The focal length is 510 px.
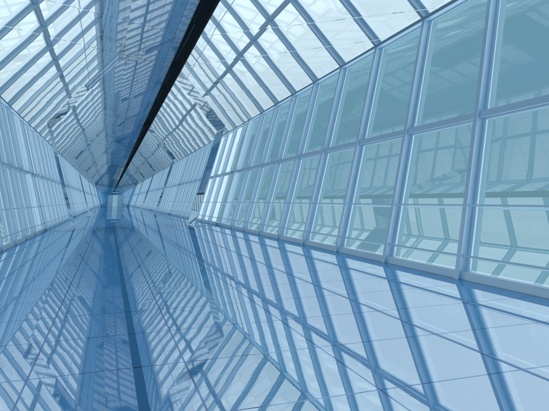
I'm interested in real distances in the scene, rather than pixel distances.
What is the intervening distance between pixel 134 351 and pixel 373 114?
3481cm

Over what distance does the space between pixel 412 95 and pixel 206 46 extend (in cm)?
398

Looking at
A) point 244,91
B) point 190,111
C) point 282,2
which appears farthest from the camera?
point 190,111

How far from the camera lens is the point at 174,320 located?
537 centimetres

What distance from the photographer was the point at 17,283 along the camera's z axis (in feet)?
26.0

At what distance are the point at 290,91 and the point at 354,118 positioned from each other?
20.5 meters

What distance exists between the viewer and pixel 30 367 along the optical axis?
13.3 feet

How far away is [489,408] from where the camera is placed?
3.16 meters

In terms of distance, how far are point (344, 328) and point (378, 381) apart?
1.32 m

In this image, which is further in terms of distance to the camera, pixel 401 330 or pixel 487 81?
pixel 487 81

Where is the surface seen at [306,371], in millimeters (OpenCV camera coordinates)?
(212, 1027, 3832)

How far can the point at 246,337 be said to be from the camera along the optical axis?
472 cm

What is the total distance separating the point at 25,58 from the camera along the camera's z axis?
1078cm

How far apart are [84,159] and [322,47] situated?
1275 inches

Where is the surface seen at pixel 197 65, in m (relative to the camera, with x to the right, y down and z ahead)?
(-1.50, -2.66, 9.73)

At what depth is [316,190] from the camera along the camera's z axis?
13.3 m

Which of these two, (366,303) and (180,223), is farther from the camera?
(180,223)

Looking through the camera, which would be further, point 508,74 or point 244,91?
point 508,74

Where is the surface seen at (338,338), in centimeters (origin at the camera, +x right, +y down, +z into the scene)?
(51, 101, 461)

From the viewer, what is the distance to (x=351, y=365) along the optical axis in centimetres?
394

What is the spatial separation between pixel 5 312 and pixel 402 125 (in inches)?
1408

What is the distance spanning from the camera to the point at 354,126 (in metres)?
35.9

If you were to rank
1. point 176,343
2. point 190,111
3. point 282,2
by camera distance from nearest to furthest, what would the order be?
1. point 176,343
2. point 282,2
3. point 190,111
